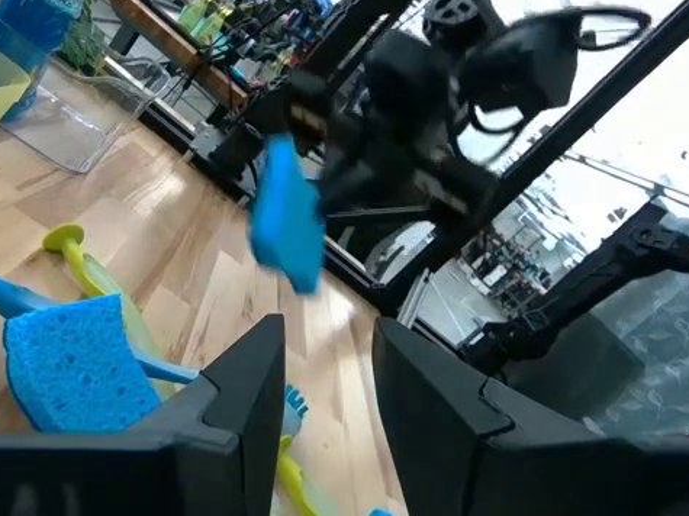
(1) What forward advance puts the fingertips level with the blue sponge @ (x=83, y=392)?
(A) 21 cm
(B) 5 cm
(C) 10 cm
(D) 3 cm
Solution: C
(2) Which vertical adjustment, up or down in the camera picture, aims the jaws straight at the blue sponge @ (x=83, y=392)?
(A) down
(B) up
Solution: A
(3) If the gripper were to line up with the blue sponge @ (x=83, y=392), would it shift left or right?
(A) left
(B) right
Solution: A
